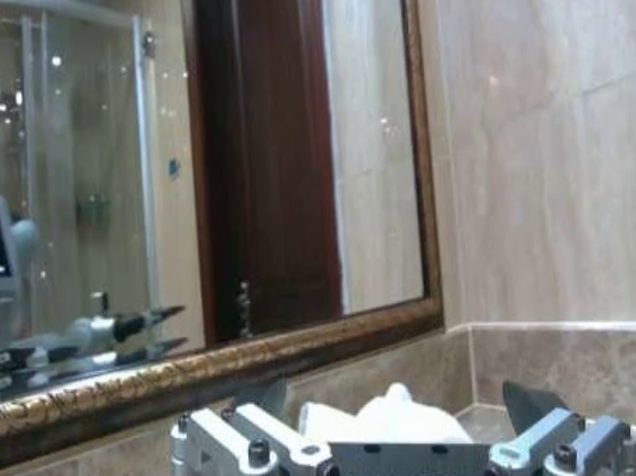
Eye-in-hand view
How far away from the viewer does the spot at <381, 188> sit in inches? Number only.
42.5

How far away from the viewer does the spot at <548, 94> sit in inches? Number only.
30.4

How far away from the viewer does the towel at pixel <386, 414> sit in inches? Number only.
23.0

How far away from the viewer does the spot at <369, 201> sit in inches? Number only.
43.5

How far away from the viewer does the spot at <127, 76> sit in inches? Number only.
87.4

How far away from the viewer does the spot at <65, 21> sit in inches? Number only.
86.8

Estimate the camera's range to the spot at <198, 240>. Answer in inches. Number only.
69.6

